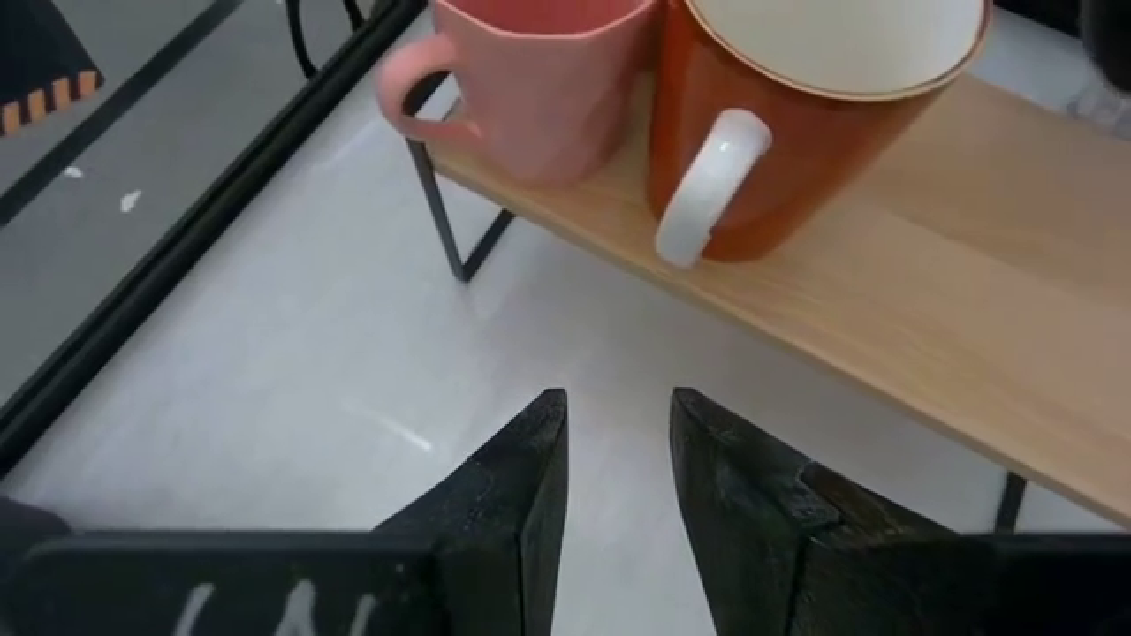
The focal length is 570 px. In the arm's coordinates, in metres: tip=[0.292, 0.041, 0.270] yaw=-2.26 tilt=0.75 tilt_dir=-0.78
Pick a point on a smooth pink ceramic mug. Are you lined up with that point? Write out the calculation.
Smooth pink ceramic mug: at (543, 55)
Where the gripper would land if lowered straight down: (553, 522)
Gap right in the picture ≈ -0.016 m
Gap up in the picture ≈ 0.129 m
Picture right, in the arm's axes = (cos(yaw), sin(yaw)) = (cos(-2.26), sin(-2.26)) = (-0.636, -0.772)
Picture up, in the arm's axes = (-sin(yaw), cos(yaw)) = (0.772, -0.636)
Move = gap right × picture right + gap up × picture up = -0.016 × (-0.636, -0.772) + 0.129 × (0.772, -0.636) = (0.110, -0.070) m
Target = tip + move = (0.292, 0.041) + (0.110, -0.070) = (0.402, -0.029) m
Distance to move = √(0.110² + (-0.070)²) = 0.130 m
Lined up (within 0.02 m)? 0.130 ≥ 0.02, so no
